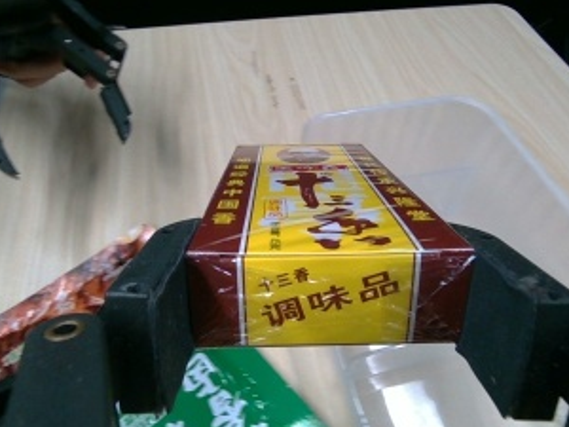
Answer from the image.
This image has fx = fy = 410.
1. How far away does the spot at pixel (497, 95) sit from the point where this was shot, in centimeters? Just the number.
43.0
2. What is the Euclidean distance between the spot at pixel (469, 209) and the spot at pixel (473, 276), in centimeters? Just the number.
25.7
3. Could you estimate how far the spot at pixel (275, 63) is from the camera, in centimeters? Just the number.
44.5
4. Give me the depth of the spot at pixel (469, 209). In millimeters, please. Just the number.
318
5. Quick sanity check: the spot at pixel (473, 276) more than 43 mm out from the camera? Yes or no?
yes
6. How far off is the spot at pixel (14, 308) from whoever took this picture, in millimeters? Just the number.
270
